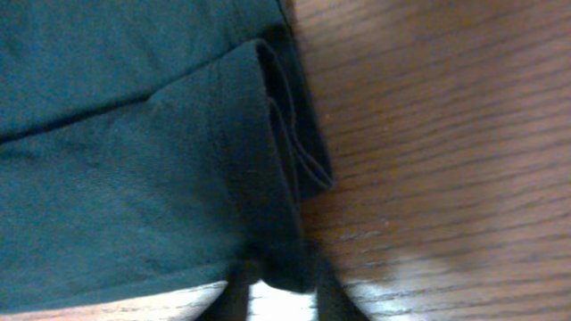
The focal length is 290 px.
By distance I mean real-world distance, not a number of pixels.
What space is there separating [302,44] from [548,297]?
0.107 m

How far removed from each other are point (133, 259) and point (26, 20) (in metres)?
0.101

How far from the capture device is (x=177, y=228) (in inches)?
4.26

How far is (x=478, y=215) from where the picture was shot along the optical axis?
8.7 cm

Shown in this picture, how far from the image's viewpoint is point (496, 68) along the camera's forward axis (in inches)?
3.20

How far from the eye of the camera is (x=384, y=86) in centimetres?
8.8

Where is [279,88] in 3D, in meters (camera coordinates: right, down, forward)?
(-0.001, -0.022, 0.090)

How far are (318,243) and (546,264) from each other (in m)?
0.067

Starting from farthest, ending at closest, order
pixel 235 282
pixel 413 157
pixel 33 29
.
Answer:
pixel 33 29 > pixel 413 157 > pixel 235 282

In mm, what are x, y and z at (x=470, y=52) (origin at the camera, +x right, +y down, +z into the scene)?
(54, -31, 82)

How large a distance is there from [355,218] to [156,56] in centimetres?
8.8

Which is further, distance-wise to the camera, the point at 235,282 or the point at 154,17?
the point at 154,17

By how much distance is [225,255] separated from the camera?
0.354 feet

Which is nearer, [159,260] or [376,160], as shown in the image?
[376,160]

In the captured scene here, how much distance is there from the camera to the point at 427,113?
0.283ft

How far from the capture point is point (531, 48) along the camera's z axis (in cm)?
7.9

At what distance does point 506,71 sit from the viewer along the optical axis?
81 millimetres

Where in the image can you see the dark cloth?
(135,152)
